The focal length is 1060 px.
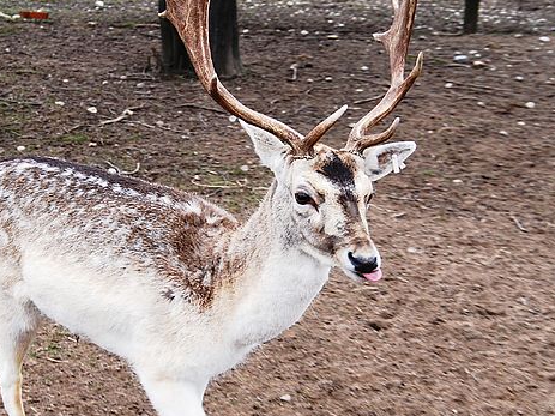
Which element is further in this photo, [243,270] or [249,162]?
[249,162]

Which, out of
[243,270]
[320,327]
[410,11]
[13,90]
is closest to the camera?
[243,270]

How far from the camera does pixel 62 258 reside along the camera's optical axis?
369 centimetres

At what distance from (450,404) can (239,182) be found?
9.35 ft

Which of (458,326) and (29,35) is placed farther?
(29,35)

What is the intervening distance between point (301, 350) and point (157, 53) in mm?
4718

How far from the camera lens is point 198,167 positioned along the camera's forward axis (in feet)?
24.4

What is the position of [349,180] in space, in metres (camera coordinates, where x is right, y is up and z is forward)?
(0.23, 0.09, 3.46)

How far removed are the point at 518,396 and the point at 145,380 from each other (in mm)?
2031

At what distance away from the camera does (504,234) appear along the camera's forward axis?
659 cm

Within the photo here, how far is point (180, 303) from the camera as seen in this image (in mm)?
3548

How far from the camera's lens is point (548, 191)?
7.19 meters

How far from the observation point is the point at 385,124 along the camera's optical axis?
331 inches

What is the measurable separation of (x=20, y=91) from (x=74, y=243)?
211 inches

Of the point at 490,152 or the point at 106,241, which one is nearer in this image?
the point at 106,241

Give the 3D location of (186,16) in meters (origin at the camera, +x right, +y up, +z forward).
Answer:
(-0.36, 0.75, 4.18)

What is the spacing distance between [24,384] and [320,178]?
207cm

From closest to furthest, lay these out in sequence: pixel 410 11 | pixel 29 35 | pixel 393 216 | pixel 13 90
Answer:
pixel 410 11
pixel 393 216
pixel 13 90
pixel 29 35

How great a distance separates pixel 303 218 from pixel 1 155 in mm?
4561

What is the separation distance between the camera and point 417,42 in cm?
1052

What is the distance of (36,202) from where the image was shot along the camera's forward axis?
12.7 ft

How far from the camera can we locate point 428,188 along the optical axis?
23.8 feet

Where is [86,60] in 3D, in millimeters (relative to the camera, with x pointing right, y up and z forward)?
(-1737, 1342, 9650)
